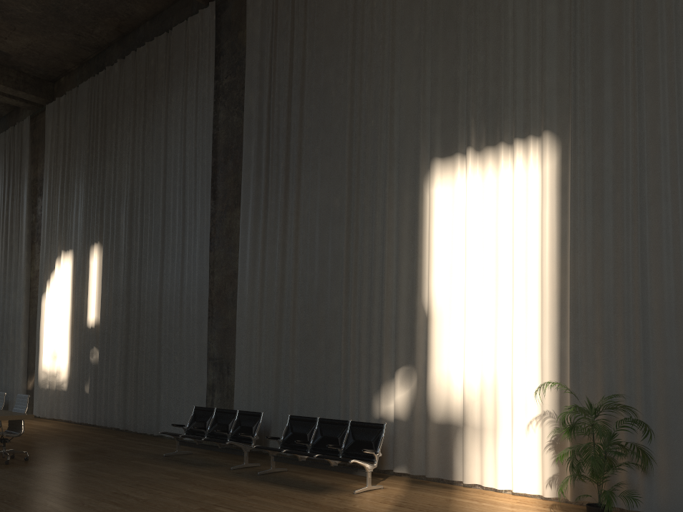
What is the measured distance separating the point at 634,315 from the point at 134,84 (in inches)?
474

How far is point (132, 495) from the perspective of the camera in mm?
6993

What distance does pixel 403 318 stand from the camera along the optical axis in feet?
29.1

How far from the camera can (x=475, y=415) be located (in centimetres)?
792

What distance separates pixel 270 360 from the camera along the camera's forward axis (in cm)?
1063

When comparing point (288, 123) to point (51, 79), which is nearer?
point (288, 123)

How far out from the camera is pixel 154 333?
517 inches

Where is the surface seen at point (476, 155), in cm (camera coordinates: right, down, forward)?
(177, -130, 855)

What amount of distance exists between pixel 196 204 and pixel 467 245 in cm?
637

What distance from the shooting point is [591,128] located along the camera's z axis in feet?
24.8

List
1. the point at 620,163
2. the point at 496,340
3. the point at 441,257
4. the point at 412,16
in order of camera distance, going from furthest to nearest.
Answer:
the point at 412,16
the point at 441,257
the point at 496,340
the point at 620,163

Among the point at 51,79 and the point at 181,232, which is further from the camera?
the point at 51,79

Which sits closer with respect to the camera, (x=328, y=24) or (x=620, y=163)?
(x=620, y=163)

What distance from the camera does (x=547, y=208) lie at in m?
7.70

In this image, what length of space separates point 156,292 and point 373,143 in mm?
6123

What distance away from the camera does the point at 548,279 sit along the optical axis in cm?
753

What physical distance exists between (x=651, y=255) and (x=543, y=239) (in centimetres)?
121

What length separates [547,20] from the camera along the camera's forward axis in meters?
8.13

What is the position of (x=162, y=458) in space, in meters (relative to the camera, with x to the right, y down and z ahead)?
(-2.93, 3.30, 9.94)

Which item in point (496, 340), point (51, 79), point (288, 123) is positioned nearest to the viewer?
point (496, 340)

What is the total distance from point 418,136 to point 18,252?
14.2 m

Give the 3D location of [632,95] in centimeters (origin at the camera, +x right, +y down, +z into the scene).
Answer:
(321, -175, 732)

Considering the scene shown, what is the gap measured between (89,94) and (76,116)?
0.80 meters
